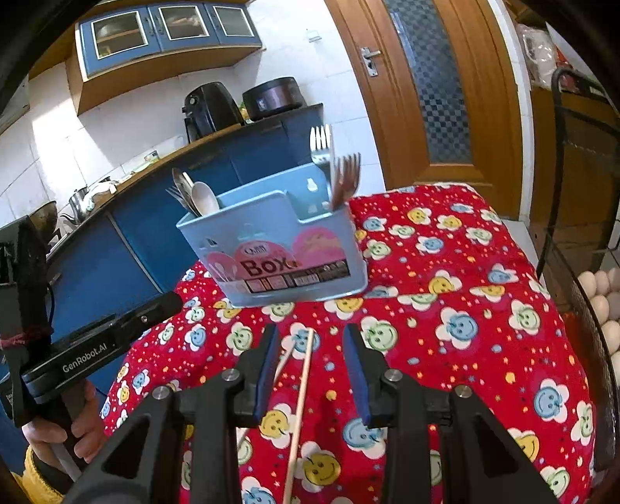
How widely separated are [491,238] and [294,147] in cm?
103.5

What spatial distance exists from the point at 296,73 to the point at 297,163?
0.65 m

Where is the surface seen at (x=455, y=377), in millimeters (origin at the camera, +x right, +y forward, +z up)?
(112, 139, -93)

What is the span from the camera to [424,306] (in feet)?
0.64

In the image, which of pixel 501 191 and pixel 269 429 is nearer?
pixel 269 429

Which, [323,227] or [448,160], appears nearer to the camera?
[323,227]

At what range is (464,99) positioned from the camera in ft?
2.73

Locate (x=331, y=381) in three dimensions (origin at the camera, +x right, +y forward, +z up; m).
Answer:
(0.018, 0.181, -0.109)

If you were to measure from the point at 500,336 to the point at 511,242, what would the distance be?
0.16 meters

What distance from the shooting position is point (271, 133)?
0.96m

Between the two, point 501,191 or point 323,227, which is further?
point 501,191

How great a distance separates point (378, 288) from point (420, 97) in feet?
3.91

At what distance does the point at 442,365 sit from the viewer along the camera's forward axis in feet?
0.50

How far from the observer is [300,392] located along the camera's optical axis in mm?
175

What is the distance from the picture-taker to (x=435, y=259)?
0.863ft

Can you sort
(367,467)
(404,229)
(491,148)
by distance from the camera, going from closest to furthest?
(367,467)
(404,229)
(491,148)

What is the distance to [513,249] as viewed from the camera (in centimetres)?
22.3

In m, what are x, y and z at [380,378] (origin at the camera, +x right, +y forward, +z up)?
(0.025, 0.073, -0.044)

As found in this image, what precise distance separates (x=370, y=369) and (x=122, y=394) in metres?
0.36

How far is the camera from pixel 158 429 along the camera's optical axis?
0.04 meters

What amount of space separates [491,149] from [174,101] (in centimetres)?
172.0

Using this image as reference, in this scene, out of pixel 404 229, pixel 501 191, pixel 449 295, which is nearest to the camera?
pixel 449 295

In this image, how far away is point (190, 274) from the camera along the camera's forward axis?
0.45 meters
